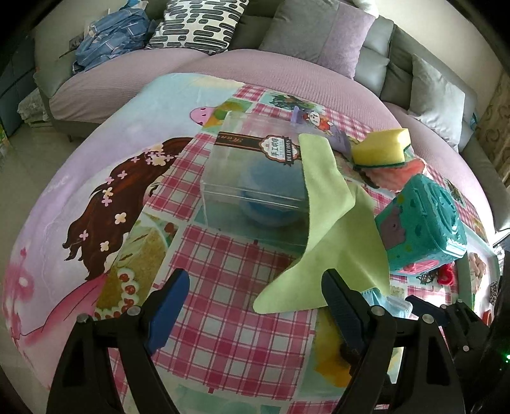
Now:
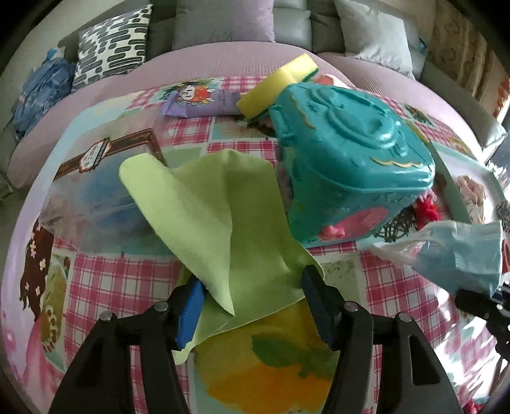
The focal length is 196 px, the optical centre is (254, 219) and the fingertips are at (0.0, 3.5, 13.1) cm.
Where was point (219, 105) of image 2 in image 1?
[336, 141]
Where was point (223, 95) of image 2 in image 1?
[338, 132]
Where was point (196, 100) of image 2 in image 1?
[321, 128]
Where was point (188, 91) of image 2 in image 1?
[314, 116]
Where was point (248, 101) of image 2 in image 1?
[364, 152]
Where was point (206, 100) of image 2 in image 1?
[328, 132]
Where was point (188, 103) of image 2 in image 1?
[315, 128]
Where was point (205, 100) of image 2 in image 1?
[327, 132]
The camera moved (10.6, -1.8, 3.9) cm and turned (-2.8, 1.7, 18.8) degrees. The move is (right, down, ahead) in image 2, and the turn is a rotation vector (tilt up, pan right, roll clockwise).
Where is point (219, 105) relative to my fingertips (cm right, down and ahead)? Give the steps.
In image 1: (336, 141)
Lens distortion: too large to triangulate
Estimated depth ≈ 19.9 cm
Right of the camera ≈ -4.1 cm
Down from the camera ≈ -13.2 cm
Offset = (right, down, depth) - fingertips = (-4.1, -13.2, 19.9) - (0.0, 3.5, 13.1) = (-4.1, -16.7, 6.8) cm
If I closed now, would that point be between the fingertips? no
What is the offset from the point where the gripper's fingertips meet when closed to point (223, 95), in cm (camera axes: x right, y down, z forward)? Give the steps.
In image 1: (338, 132)
Lens distortion: too large to triangulate
Estimated depth ≈ 20.8 cm
Right of the camera ≈ -3.8 cm
Down from the camera ≈ -15.5 cm
Offset = (right, down, depth) - fingertips = (-3.8, -15.5, 20.8) - (0.0, 3.5, 13.1) = (-3.8, -19.0, 7.7) cm
If I closed now, would that point be between the fingertips? no
